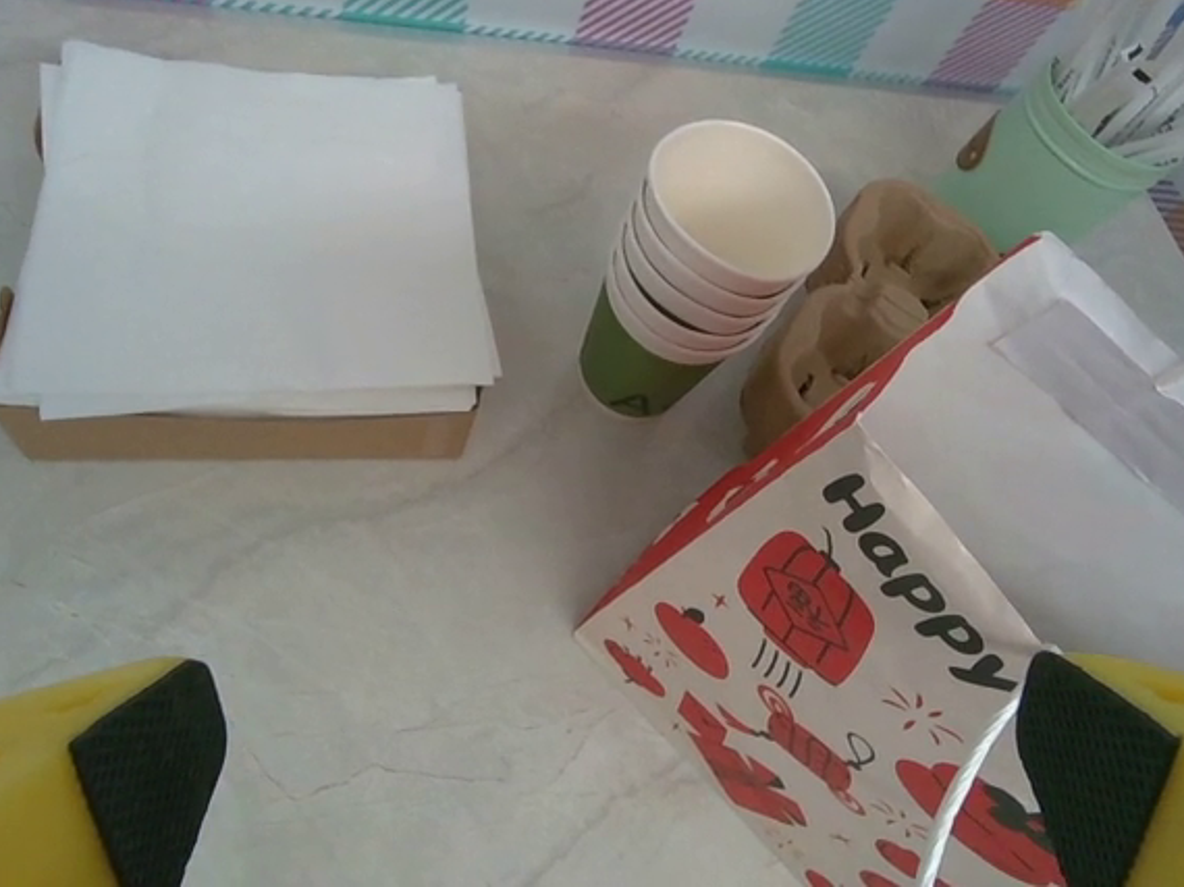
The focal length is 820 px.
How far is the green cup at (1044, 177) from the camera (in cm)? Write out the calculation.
Actual span ≈ 9.7 cm
Opposite edges: (987, 127), (1096, 223)
Apparent span = sqrt((1096 - 987)^2 + (223 - 127)^2) = 145 px
Depth = focal length * actual span / apparent span = 820 * 9.7 / 145 = 54.9 cm
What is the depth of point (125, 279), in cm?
36.8
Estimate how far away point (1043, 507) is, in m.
0.311
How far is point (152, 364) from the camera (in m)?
0.353
